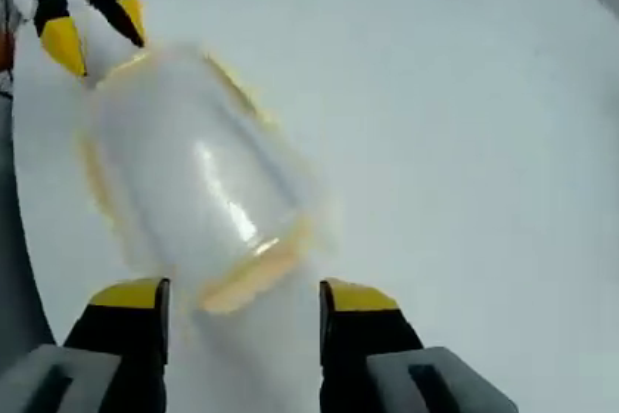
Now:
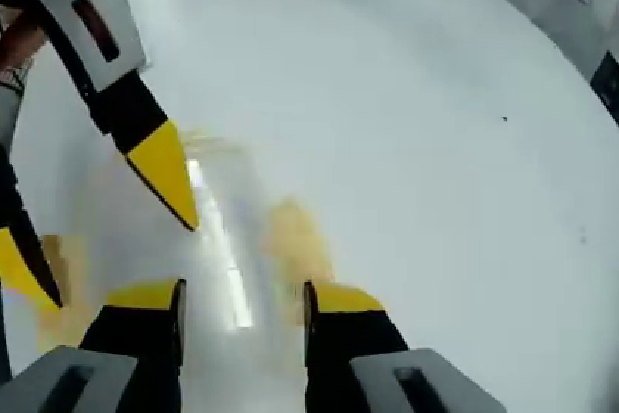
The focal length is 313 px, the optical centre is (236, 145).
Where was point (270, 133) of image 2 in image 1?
[206, 40]
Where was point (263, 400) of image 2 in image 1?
[244, 231]
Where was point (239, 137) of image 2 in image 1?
[183, 50]
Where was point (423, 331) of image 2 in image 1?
[381, 142]
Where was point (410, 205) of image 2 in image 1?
[335, 53]
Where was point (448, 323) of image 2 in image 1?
[406, 133]
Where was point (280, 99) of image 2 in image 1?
[210, 17]
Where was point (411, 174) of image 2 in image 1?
[332, 33]
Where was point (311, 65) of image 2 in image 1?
out of view
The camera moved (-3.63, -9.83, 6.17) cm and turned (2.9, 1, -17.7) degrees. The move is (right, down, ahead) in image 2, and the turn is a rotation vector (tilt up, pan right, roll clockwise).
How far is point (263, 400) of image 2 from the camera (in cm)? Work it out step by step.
In image 1: (244, 231)
Lens distortion: too large to triangulate
Depth by eye ≈ 15.7 cm
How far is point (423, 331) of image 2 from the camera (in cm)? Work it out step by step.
In image 1: (381, 142)
Lens distortion: too large to triangulate
Depth by eye ≈ 17.8 cm
